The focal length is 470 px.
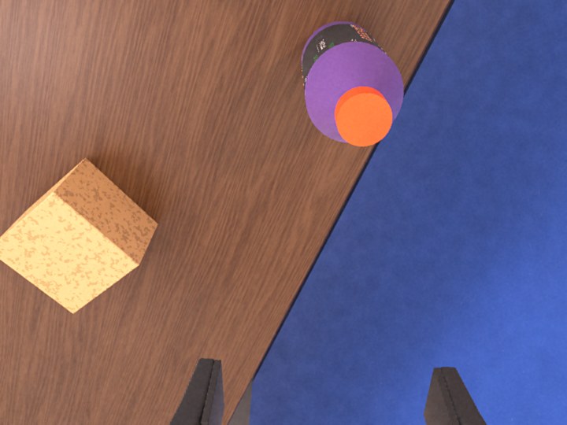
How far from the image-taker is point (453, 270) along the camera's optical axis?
0.761m

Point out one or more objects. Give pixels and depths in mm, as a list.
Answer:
- box (78, 238): 387 mm
- bottle (350, 84): 266 mm

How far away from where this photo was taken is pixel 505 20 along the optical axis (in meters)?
0.868

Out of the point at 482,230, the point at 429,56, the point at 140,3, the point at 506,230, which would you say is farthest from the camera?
the point at 429,56

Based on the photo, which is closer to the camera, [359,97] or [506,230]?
[359,97]

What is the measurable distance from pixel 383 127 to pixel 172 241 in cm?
28.0

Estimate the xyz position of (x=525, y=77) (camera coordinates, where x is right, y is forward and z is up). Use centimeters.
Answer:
(38.4, 74.8, 21.4)

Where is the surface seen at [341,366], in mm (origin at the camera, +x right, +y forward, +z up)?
(130, 1062, -347)

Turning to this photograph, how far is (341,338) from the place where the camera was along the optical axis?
1116 mm

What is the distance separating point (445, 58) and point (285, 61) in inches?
32.20

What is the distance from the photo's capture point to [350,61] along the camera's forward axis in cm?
27.3

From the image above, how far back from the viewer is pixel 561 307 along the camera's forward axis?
1.748 feet

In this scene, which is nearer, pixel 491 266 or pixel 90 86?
pixel 90 86

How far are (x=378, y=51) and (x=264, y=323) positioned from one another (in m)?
0.336

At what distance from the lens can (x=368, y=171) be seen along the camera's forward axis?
1.326 meters

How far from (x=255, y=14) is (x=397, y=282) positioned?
0.688 m

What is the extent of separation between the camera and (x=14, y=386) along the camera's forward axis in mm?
578

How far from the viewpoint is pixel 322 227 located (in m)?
0.461
